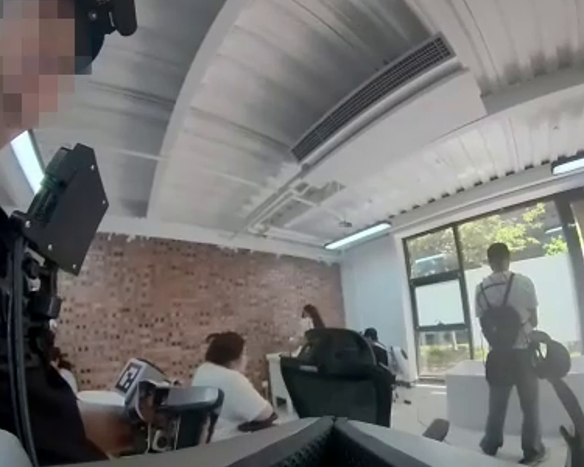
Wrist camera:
Q: What's the depth of the spot at (318, 229) in this frame?
1. 597 cm
2. 5928 cm
3. 2758 cm
4. 1283 cm
A: 1
Q: What's the camera depth reading for the spot at (201, 220)?
1. 491 cm
2. 66 cm
3. 129 cm
4. 251 cm
A: 1
Q: How far from the camera would you say the spot at (349, 259) is?
1. 1331 cm
2. 176 cm
3. 345 cm
4. 678 cm
A: 4
Q: For this image, determine the depth of the spot at (418, 291).
1. 522 cm
2. 249 cm
A: 1
Q: Looking at this photo, what's the depth of the spot at (374, 161)?
1. 1236 cm
2. 606 cm
3. 297 cm
A: 3
Q: What depth would a depth sensor at the camera report for the spot at (377, 151)?
1. 465 cm
2. 281 cm
A: 2
